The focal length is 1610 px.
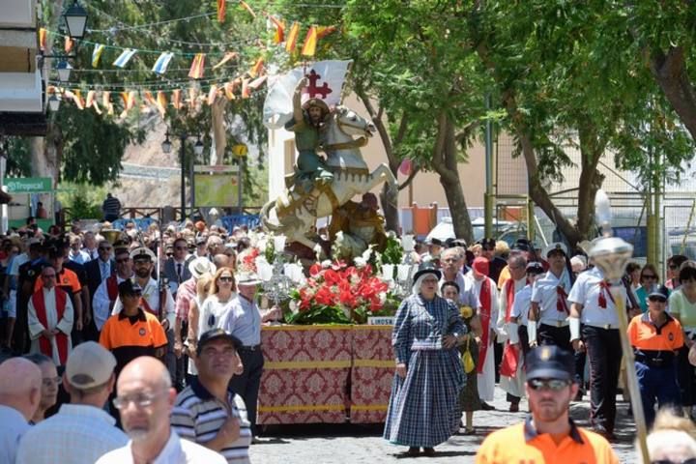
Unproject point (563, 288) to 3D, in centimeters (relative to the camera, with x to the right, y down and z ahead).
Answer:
(212, 56, 1593)

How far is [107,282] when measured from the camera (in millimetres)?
15695

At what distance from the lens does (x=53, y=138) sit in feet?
174

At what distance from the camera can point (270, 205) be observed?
19.1 meters

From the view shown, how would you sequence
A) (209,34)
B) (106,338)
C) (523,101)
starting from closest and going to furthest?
(106,338)
(523,101)
(209,34)

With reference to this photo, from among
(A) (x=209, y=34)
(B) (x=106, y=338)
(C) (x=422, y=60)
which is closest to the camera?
(B) (x=106, y=338)

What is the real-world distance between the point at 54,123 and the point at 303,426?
3735 centimetres

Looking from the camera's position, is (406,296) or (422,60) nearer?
(406,296)

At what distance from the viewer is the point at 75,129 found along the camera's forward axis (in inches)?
2131

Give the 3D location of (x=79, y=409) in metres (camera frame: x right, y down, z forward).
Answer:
(-1.10, 0.73, 6.60)

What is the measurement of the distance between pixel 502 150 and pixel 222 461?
3866 centimetres

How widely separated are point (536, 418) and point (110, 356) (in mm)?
2035

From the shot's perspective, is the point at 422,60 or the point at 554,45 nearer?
the point at 554,45

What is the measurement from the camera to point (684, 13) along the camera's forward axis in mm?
13906

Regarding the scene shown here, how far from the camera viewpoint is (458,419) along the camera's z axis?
14148mm

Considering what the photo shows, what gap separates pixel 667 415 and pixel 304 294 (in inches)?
374

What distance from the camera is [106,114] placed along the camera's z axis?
5300cm

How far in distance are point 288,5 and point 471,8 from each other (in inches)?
489

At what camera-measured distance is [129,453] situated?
5.61 m

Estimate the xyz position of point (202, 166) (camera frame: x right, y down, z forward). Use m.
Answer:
(-3.79, -1.70, 42.00)

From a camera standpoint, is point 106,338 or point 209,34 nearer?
point 106,338

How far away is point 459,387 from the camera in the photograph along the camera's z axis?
1412 cm

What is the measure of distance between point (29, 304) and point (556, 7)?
5.97 m
